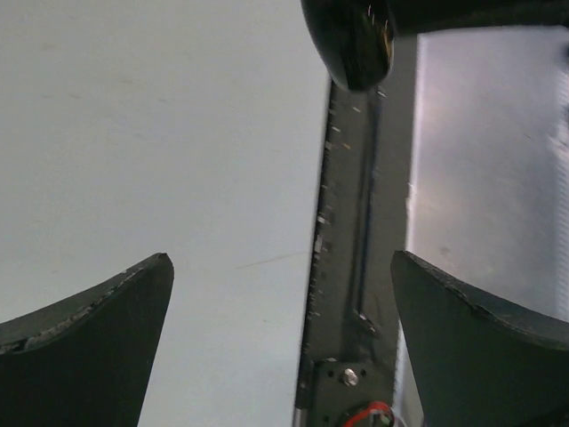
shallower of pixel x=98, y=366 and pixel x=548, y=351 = Pixel x=548, y=351
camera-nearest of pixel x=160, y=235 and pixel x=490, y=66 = Pixel x=160, y=235
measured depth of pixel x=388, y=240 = 41.3 centimeters
